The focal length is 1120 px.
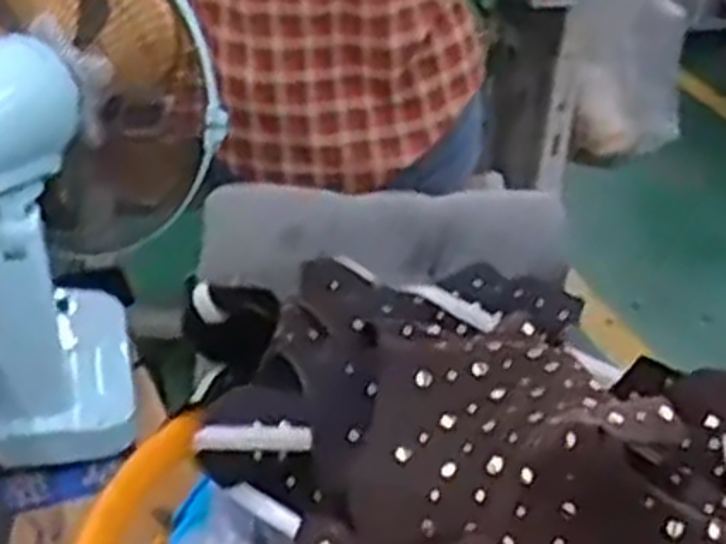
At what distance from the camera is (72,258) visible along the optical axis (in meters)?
1.090

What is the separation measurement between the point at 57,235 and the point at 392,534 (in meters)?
0.501

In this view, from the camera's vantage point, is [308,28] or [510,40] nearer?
[308,28]

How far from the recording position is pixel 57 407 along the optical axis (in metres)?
1.047

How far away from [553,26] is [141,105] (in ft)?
3.361

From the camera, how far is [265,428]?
2.552ft

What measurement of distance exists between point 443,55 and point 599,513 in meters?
0.703

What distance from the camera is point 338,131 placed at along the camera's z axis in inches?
50.04

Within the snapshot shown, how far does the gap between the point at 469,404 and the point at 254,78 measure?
0.545 meters

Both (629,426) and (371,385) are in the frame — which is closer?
(629,426)

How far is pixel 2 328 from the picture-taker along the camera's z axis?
1008mm

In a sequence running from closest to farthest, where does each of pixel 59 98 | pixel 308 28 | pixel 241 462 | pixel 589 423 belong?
1. pixel 589 423
2. pixel 241 462
3. pixel 59 98
4. pixel 308 28

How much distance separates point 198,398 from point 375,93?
19.04 inches

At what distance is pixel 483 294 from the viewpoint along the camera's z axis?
972 mm

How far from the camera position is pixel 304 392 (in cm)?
81.8

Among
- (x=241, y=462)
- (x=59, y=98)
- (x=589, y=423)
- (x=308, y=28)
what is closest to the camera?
(x=589, y=423)

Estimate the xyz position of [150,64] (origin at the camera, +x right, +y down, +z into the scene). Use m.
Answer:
(-0.191, -0.187, 0.996)

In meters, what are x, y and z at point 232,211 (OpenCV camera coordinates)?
(-0.140, -0.065, 1.199)

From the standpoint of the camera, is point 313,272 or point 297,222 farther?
point 297,222

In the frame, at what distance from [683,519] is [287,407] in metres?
0.283

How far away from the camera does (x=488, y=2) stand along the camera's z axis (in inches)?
70.77

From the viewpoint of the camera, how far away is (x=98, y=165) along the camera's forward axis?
1049 mm

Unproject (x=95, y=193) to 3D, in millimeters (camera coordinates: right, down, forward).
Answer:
(-256, -75, 1062)
